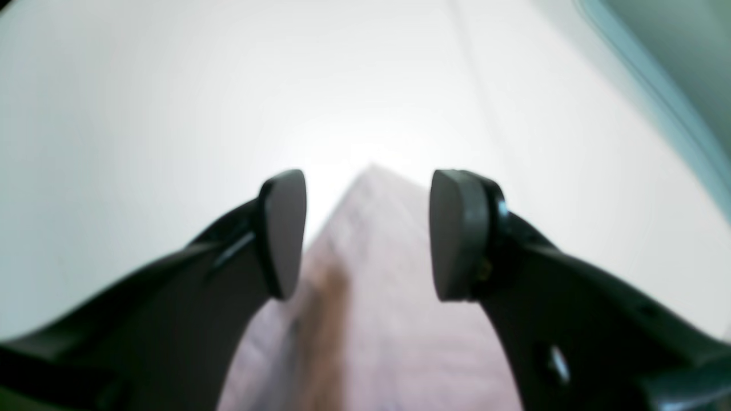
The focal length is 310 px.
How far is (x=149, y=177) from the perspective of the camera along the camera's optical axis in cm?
17.7

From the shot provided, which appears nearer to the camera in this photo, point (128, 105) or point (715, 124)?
point (128, 105)

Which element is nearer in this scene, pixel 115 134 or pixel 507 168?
pixel 115 134

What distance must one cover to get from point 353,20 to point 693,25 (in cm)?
45.0

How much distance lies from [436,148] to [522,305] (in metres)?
0.19

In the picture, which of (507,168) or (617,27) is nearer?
(507,168)

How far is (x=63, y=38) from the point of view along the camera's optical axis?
180 millimetres

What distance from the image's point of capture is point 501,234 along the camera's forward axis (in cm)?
8.2

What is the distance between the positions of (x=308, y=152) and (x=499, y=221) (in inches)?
6.21

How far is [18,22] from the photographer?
173 mm

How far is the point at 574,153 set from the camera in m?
0.31

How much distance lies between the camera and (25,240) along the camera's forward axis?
0.495 ft

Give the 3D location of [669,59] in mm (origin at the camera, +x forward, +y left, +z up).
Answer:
(422, -413, 208)

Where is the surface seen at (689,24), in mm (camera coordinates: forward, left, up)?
(386, -406, 236)

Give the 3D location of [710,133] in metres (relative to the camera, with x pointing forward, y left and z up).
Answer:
(0.437, -0.489, 0.108)

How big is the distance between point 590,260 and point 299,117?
276 mm

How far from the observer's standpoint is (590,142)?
32.4 cm

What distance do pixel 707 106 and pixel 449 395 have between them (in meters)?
0.56

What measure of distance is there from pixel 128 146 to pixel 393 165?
16.5 cm

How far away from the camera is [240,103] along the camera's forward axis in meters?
0.21

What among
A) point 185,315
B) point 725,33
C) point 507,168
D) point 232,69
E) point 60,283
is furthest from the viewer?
point 725,33

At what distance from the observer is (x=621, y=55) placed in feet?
1.32

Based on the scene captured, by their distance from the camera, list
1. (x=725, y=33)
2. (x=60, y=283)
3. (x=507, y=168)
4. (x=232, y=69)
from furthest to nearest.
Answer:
(x=725, y=33), (x=507, y=168), (x=232, y=69), (x=60, y=283)
